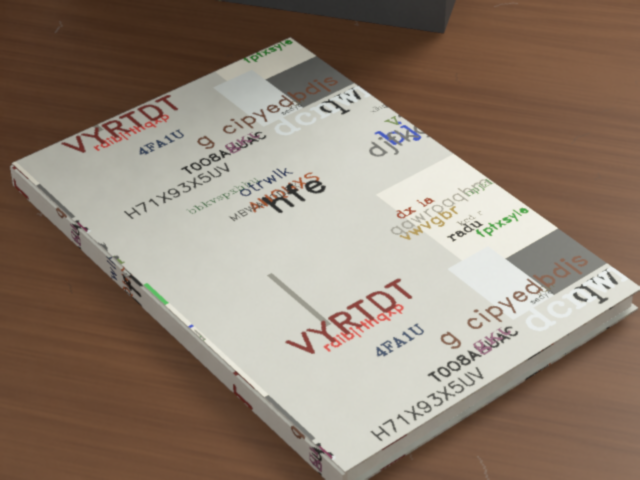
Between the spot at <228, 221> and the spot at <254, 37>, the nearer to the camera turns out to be the spot at <228, 221>.
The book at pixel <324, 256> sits 0.618 meters from the camera.
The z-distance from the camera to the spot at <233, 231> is 0.628 meters.
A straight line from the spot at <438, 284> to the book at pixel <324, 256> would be 0.044 meters long.
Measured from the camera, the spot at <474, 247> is 0.622 meters away.
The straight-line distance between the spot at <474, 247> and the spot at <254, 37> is 0.175 meters.
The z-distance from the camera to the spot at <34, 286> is 0.621 meters.
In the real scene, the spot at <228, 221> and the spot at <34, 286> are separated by 0.075 meters, point to point.
